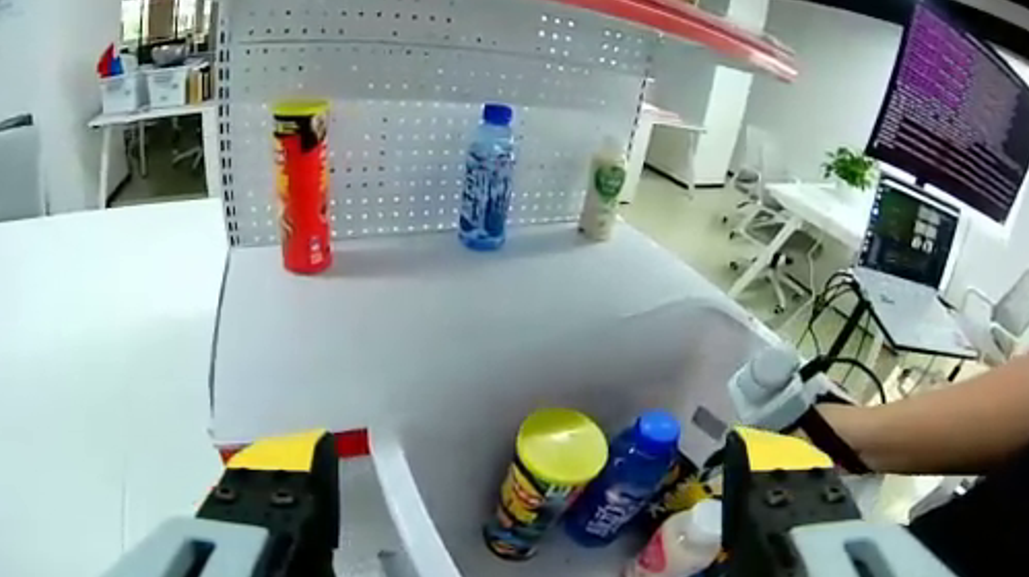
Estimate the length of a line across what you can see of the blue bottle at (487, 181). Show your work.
Real span ≈ 21.1 cm
Edge pixels: (480, 250), (496, 103)
Apparent span = √((496 - 480)² + (250 - 103)²) = 148 px
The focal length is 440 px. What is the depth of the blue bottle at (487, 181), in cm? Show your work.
Depth = focal length × real span / apparent span = 440 × 21.1 / 148 = 62.7 cm
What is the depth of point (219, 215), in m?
0.881
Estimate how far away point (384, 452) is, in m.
0.243
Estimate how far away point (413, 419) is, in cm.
28.6
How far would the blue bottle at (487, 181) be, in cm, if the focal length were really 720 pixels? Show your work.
Depth = focal length × real span / apparent span = 720 × 21.1 / 148 = 102.6 cm
